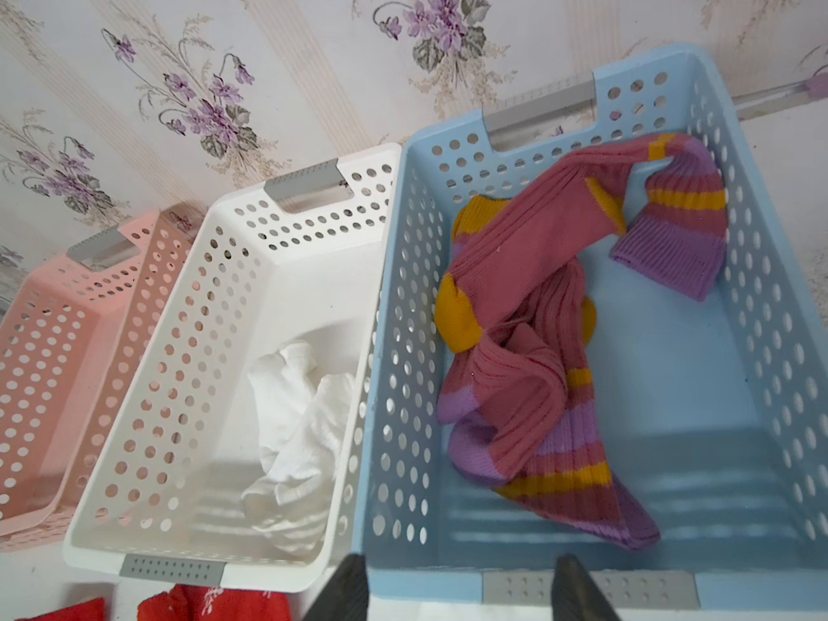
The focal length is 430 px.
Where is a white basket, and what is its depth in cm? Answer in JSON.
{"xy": [280, 278], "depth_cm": 45.5}
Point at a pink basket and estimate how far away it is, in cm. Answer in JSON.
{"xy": [0, 484], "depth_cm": 42.5}
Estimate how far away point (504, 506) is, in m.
0.26
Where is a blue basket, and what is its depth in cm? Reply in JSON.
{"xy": [738, 444], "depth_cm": 23.6}
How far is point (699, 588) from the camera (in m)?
0.15
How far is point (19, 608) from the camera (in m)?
0.38
